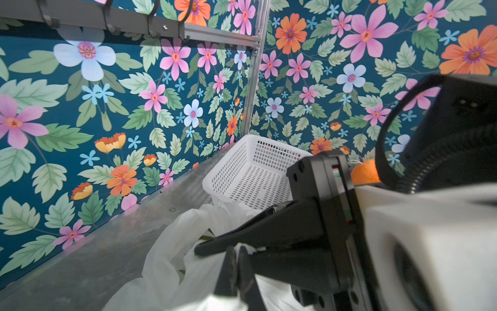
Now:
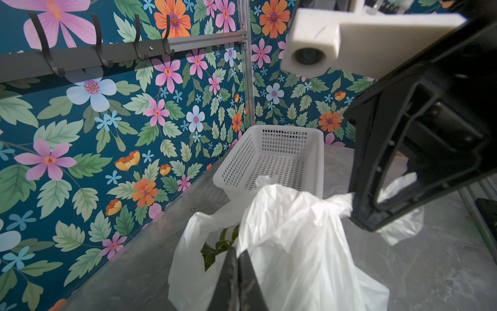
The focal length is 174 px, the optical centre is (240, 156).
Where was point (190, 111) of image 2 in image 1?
[189, 104]
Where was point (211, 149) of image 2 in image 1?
[201, 148]
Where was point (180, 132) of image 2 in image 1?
[174, 123]
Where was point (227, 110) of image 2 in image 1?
[225, 111]
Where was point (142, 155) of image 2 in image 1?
[128, 139]
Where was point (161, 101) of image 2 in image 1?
[162, 86]
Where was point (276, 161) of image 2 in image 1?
[266, 175]
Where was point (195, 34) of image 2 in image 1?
[211, 26]
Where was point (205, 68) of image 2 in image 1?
[214, 63]
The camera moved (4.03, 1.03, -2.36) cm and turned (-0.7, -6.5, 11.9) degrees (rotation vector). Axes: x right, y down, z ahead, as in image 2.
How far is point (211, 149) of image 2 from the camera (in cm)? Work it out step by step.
Match in image 1: (201, 148)
Lens distortion: small
Corrected for the turn = (201, 148) rotated by (0.7, 6.5, -11.9) degrees = (220, 152)
Parallax in x = 220 - 211 = 9 px, too small to triangulate
Depth by eye ≈ 69.3 cm
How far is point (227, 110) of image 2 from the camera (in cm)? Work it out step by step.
Match in image 1: (225, 111)
Lens distortion: small
Corrected for the turn = (225, 111) rotated by (0.7, 6.5, -11.9) degrees = (235, 111)
Parallax in x = 235 - 227 = 8 px, too small to triangulate
Depth by eye ≈ 73.1 cm
